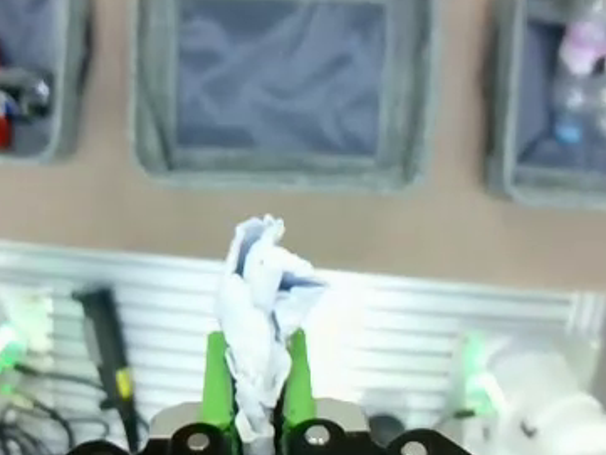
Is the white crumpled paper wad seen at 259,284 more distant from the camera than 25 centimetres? No.
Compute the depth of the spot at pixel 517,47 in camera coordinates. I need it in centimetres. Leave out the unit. 55.6
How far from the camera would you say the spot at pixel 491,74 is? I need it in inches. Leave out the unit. 24.8
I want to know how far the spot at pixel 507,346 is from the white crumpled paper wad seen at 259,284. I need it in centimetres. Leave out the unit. 79.8
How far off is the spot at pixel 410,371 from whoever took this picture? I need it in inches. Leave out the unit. 34.2
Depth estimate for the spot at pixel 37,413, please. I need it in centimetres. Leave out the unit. 80.0
